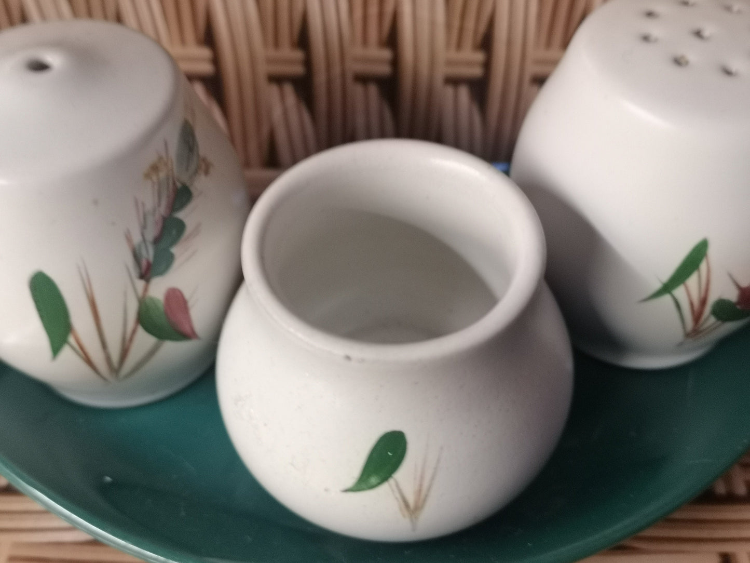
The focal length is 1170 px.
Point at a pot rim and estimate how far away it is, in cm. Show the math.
Position in the image: (421, 348)
Opposite edges: (242, 256), (545, 254)
Size in pixels = sqrt((545 - 242)^2 + (256 - 254)^2) = 303 px
Real size: about 4.9 cm
Depth = focal length * real size / size in pixels = 1170 * 4.9 / 303 = 18.9 cm
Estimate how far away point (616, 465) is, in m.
0.22
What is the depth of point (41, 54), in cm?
19.9
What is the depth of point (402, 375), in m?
0.18
